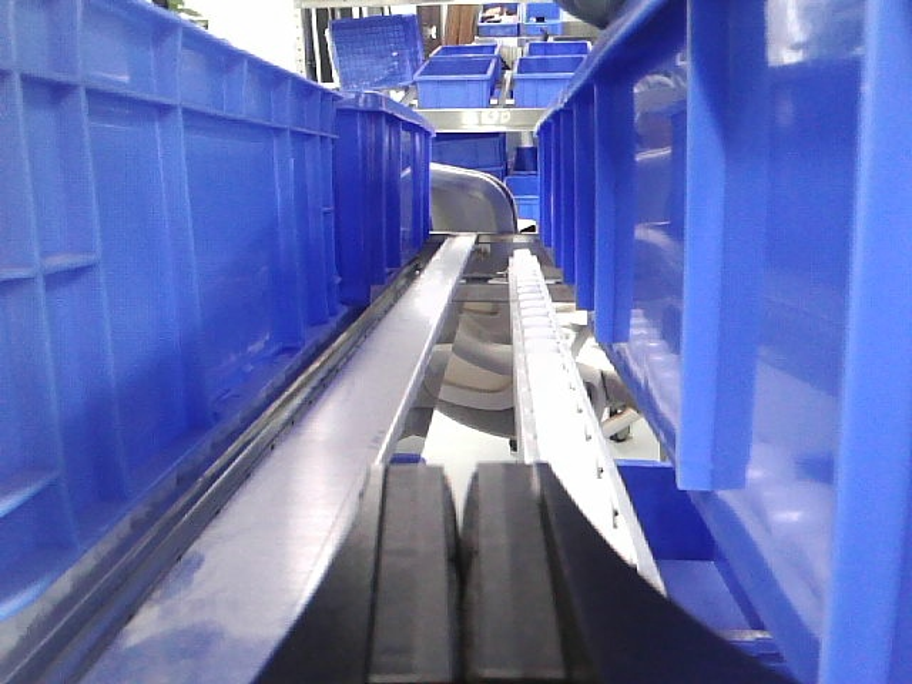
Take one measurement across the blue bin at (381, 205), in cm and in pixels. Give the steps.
Physical size ≈ 16.3 cm
Endpoints: (379, 284), (385, 98)
Size in pixels = √((385 - 379)² + (284 - 98)²) = 186 px
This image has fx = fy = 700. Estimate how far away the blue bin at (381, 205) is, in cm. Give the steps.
Depth = focal length · physical size / size in pixels = 700 · 16.3 / 186 = 61.3 cm
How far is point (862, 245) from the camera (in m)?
0.115
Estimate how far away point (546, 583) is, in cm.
7.9
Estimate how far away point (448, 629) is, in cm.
7.1
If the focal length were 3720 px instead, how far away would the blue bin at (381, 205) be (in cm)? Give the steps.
Depth = focal length · physical size / size in pixels = 3720 · 16.3 / 186 = 326.0 cm
